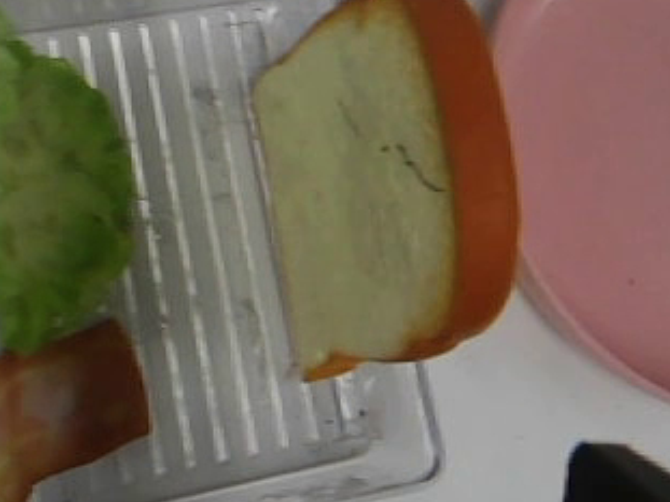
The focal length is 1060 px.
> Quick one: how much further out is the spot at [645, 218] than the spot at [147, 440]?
Around 6.2 centimetres
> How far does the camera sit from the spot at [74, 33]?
Around 37.7 centimetres
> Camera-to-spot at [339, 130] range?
Around 31.6 centimetres
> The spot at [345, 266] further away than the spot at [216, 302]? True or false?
False
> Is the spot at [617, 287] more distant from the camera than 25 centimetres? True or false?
True
